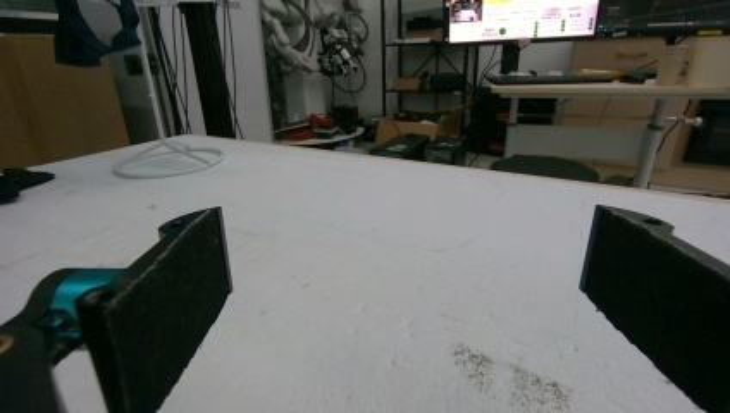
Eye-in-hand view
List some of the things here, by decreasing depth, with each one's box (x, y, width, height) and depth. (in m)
- cardboard box: [393, 77, 31, 14]; 3.056 m
- black metal shelf: [380, 0, 99, 115]; 2.924 m
- cardboard box: [405, 28, 37, 13]; 2.917 m
- cardboard box: [375, 103, 97, 42]; 2.662 m
- white desk: [491, 83, 239, 105]; 1.543 m
- black keyboard: [486, 74, 129, 12]; 1.412 m
- cardboard box: [0, 34, 129, 133]; 1.293 m
- black stool: [491, 155, 110, 27]; 1.170 m
- white wire stand: [112, 0, 112, 179]; 0.546 m
- dark blue cloth: [55, 0, 86, 67]; 0.391 m
- white desk: [0, 138, 730, 275]; 0.235 m

